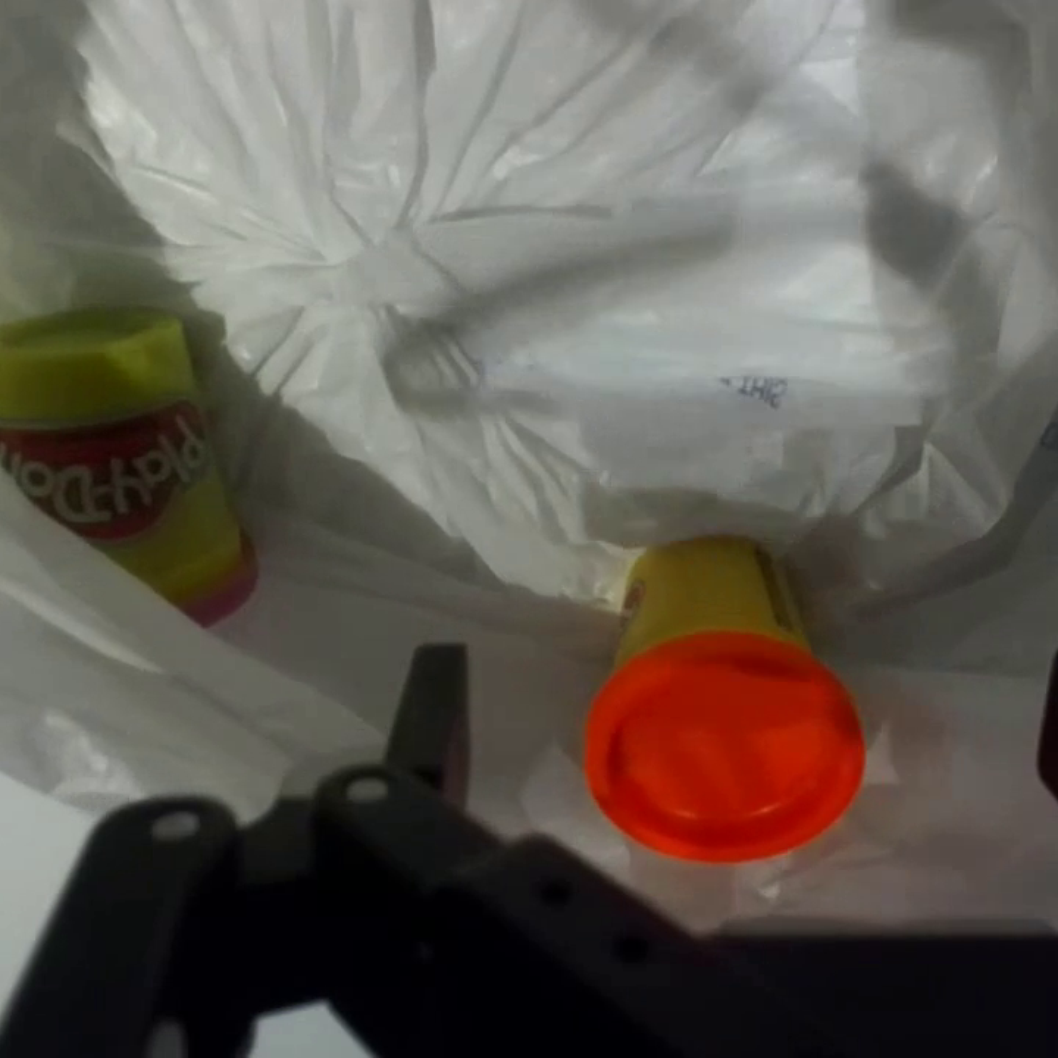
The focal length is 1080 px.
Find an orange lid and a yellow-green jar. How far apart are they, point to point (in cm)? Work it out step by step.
Orange lid: at (723, 751), depth ≈ 19.9 cm
Yellow-green jar: at (90, 425), depth ≈ 18.9 cm
Gap across the image ≈ 12.7 cm
Depth gap = 19.9 - 18.9 = 1.0 cm
Total distance = sqrt(gap across the image^2 + depth gap^2) = sqrt(12.7^2 + 1.0^2) = 12.7 cm
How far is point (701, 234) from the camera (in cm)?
19.6
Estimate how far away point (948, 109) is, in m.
0.18
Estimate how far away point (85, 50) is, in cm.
18.9
